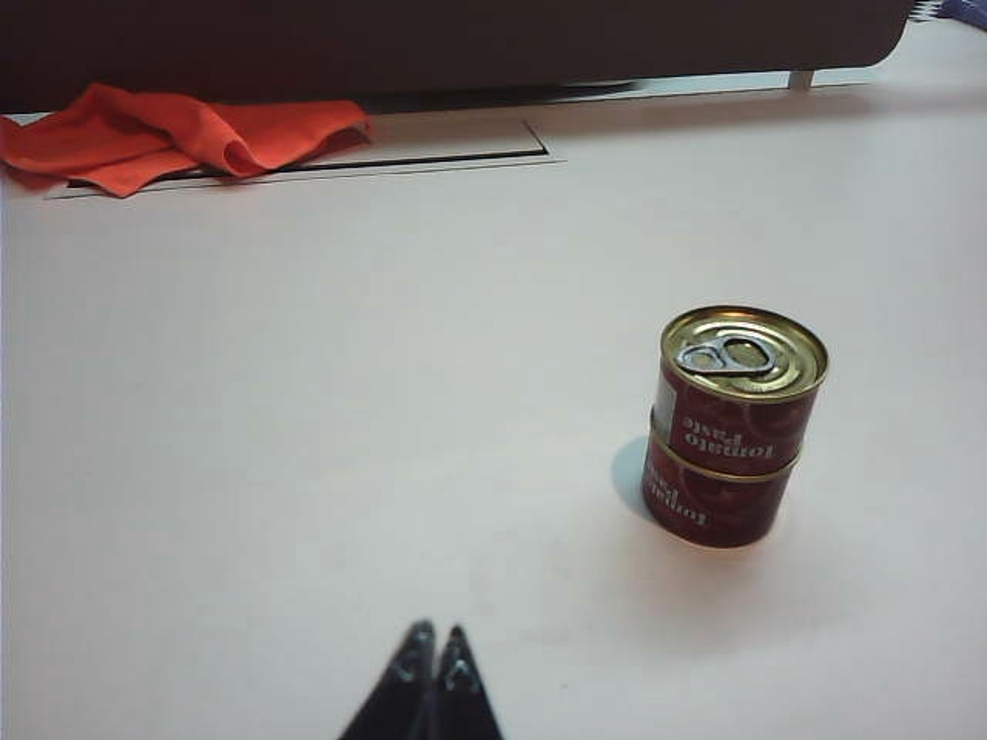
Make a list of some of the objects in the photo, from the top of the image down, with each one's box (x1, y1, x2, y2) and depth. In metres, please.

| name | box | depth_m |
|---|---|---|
| red cloth | [0, 83, 367, 197] | 0.577 |
| tomato paste can | [652, 305, 828, 475] | 0.224 |
| tomato paste can | [642, 424, 797, 547] | 0.252 |

